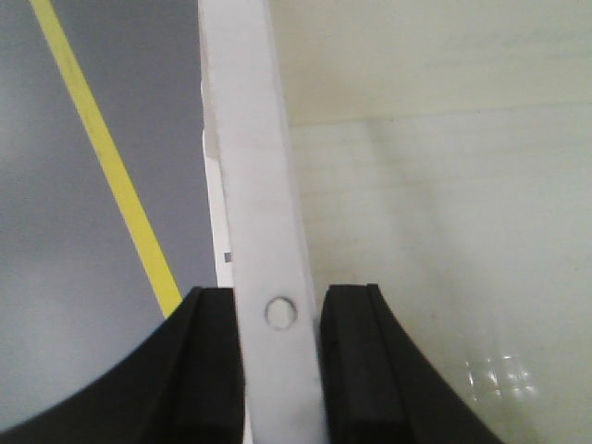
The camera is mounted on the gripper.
- camera-to-point at (253, 360) distance: 8.7 centimeters
- nearer to lens (the point at (265, 158) / the point at (536, 409)): the point at (265, 158)
- farther from viewpoint the point at (319, 349) vs the point at (405, 87): the point at (405, 87)
- camera depth of the point at (430, 138): 37.9 centimeters
- the point at (313, 207) depth: 33.4 centimeters
- the point at (536, 409) to the point at (253, 360) dist: 29.0 centimeters
- dist the point at (319, 349) to the point at (313, 207): 24.3 centimeters
